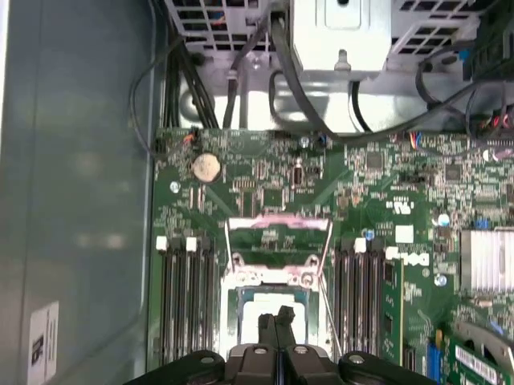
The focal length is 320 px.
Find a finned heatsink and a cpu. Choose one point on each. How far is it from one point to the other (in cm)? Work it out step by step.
Finned heatsink: at (486, 260), depth: about 22.2 cm
Cpu: at (259, 304), depth: about 22.5 cm
Offset in the image plane: about 16.4 cm
Depth offset = 22.5 - 22.2 = 0.3 cm
Distance = sqrt(offset in the image plane^2 + depth offset^2) = sqrt(16.4^2 + 0.3^2) = 16.4 cm
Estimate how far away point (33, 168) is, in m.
0.117
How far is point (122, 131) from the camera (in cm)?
19.1
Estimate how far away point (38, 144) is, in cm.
11.9
